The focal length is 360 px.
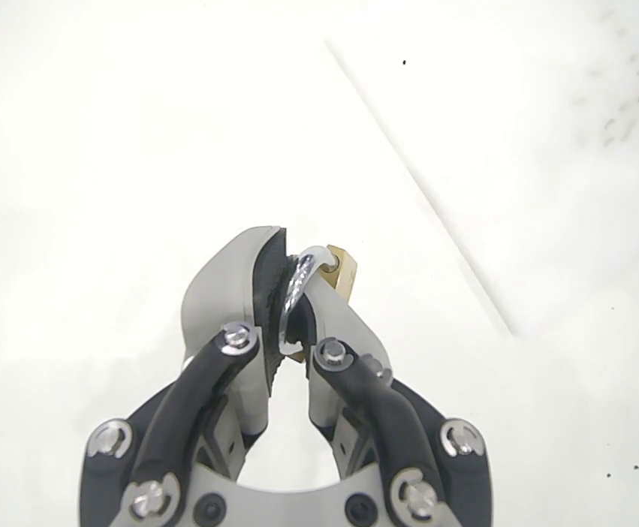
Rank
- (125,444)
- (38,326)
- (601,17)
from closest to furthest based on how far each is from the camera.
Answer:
(125,444) → (38,326) → (601,17)

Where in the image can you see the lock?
(345,272)

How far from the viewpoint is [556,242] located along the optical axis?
8.25 inches

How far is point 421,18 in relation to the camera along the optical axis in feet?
0.650

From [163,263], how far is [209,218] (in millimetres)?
34

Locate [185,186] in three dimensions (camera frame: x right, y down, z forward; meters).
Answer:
(-0.071, -0.041, 0.187)

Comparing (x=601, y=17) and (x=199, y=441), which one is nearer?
(x=199, y=441)

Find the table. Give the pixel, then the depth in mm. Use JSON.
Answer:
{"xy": [54, 92], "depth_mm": 178}

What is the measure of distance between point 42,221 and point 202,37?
13.1 cm

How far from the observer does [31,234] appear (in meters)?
0.179

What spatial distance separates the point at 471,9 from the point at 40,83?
0.242m

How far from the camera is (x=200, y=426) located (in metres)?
0.072

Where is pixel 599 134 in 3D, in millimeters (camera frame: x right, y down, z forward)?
(161, -74, 209)

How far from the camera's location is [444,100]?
200 millimetres

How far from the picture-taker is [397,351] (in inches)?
7.96

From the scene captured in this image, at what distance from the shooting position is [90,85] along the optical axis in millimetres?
180

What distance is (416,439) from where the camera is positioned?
7.1cm

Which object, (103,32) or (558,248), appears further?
(558,248)

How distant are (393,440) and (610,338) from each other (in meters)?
0.215
